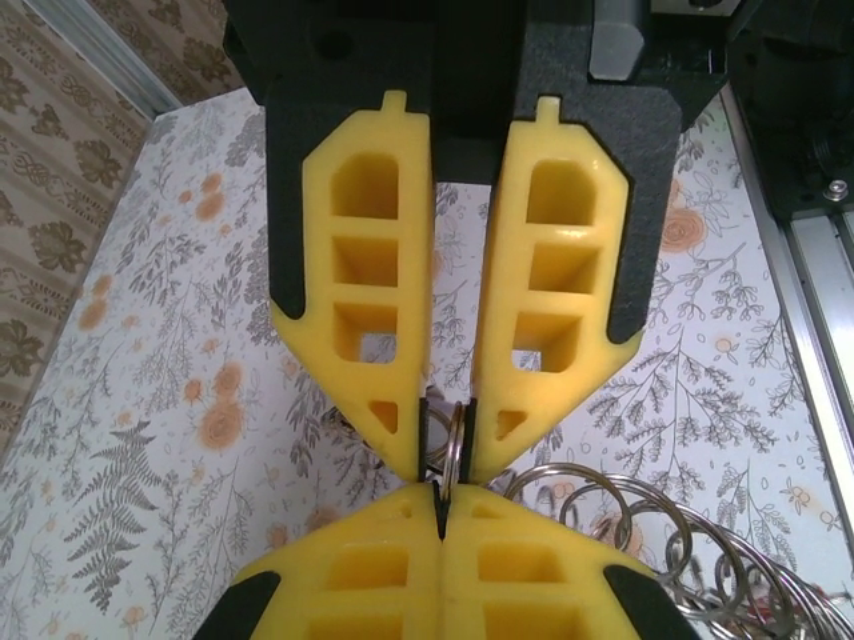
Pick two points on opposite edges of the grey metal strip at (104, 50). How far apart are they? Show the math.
Physical span ≈ 5.5 cm
Opposite edges: (92, 64), (118, 36)
Span in the image = sqrt((118 - 92)^2 + (64 - 36)^2) = 38 px
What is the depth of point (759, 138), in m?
0.38
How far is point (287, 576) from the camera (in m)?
0.06
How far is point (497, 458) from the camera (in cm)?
8.9
